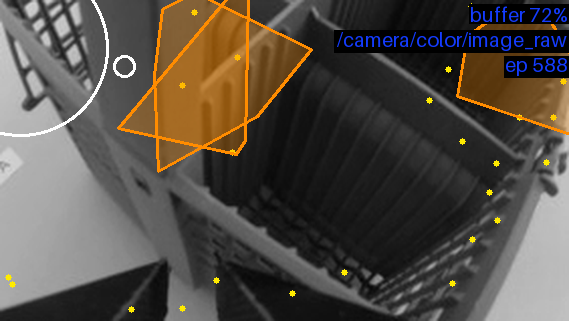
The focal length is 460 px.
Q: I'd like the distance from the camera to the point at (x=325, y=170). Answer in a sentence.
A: I'd say 159 mm.
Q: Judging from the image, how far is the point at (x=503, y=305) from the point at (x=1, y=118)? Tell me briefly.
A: Roughly 281 mm.
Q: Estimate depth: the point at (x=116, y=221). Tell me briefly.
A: Close to 198 mm.
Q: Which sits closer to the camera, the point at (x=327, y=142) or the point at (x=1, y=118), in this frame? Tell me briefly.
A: The point at (x=327, y=142), I think.
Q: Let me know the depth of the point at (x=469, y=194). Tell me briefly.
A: 129 mm.
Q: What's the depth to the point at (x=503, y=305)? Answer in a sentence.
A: It's roughly 204 mm from the lens.
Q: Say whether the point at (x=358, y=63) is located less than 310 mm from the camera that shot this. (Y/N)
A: Y
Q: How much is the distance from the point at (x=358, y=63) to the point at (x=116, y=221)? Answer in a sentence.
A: My estimate is 132 mm.
